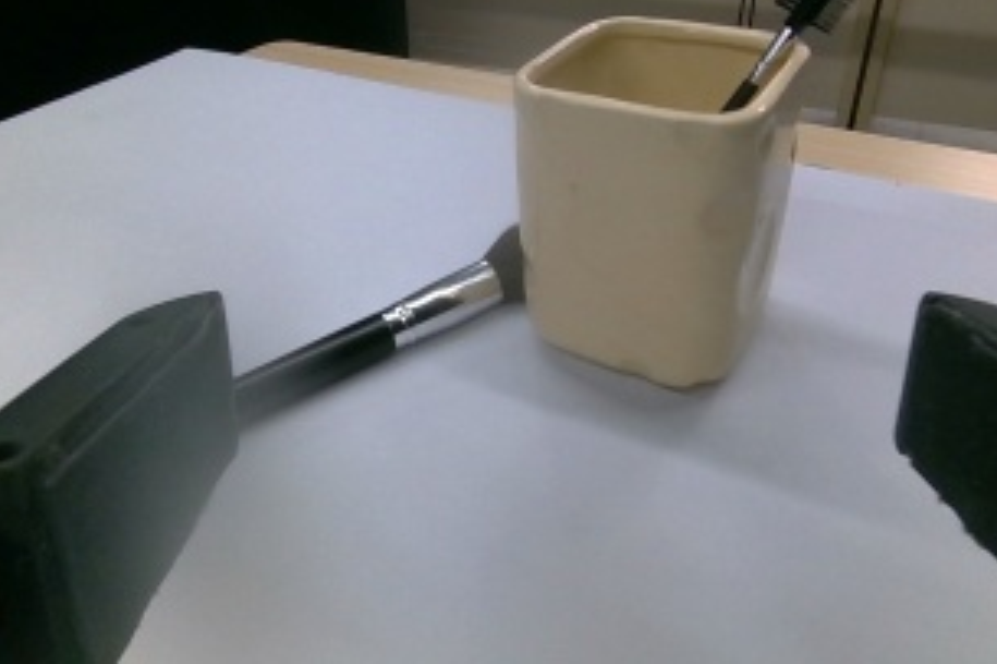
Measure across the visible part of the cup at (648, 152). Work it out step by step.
Real size ≈ 12.9 cm
Edge pixels: (620, 366), (667, 19)
Size in pixels = √((667 - 620)² + (366 - 19)²) = 350 px
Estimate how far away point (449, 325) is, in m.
0.293
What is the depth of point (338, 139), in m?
0.461
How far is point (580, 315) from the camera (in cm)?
25.6
